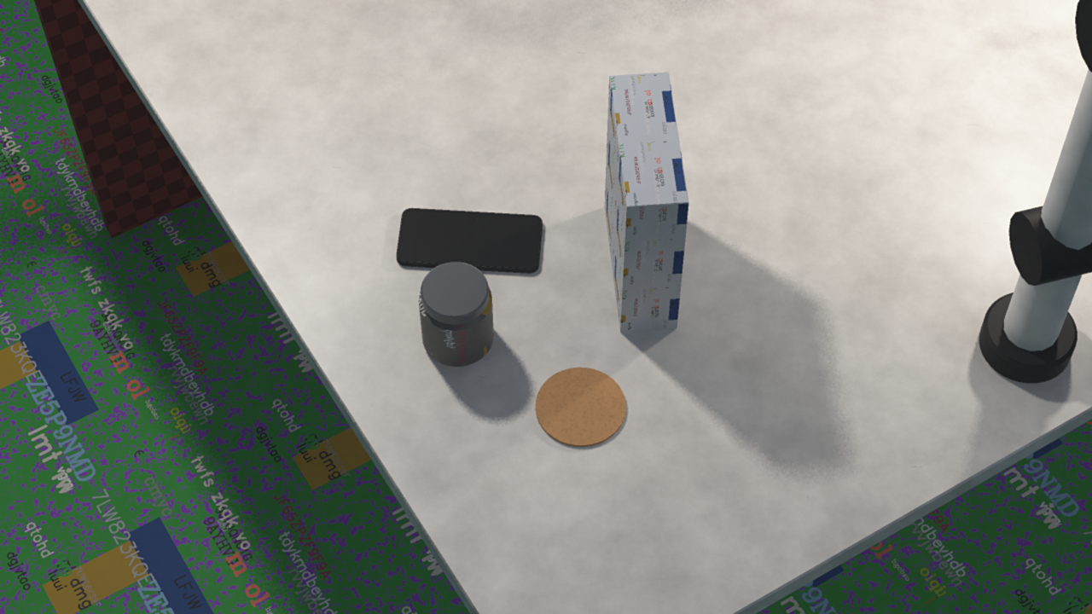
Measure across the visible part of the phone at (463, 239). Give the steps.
Physical size ≈ 15.5 cm
Opposite edges: (399, 236), (540, 244)
Size in pixels = √((540 - 399)² + (244 - 236)²) = 141 px
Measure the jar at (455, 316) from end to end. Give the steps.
Physical size ≈ 11.1 cm
Opposite edges: (453, 262), (458, 366)
Size in pixels = √((458 - 453)² + (366 - 262)²) = 104 px
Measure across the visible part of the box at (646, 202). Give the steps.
Physical size ≈ 27.6 cm
Opposite edges: (638, 74), (655, 330)
Size in pixels = √((655 - 638)² + (330 - 74)²) = 257 px
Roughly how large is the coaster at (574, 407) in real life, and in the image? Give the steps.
Physical size ≈ 9.3 cm
Opposite edges: (536, 407), (625, 407)
Size in pixels = 625 - 536 = 89 px
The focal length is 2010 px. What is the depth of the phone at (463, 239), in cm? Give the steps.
Depth = focal length · physical size / size in pixels = 2010 · 15.5 / 141 = 221.0 cm
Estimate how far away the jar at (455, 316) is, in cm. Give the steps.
Depth = focal length · physical size / size in pixels = 2010 · 11.1 / 104 = 214.5 cm
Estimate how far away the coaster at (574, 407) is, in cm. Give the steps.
Depth = focal length · physical size / size in pixels = 2010 · 9.3 / 89 = 210.0 cm
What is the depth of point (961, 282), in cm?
216.2
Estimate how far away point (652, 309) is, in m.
2.095
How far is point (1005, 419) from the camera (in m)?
2.068
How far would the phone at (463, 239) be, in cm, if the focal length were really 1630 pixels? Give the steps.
Depth = focal length · physical size / size in pixels = 1630 · 15.5 / 141 = 179.2 cm
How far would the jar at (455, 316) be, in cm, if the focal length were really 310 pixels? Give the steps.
Depth = focal length · physical size / size in pixels = 310 · 11.1 / 104 = 33.1 cm
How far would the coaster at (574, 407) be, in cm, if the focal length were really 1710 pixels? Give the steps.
Depth = focal length · physical size / size in pixels = 1710 · 9.3 / 89 = 178.7 cm
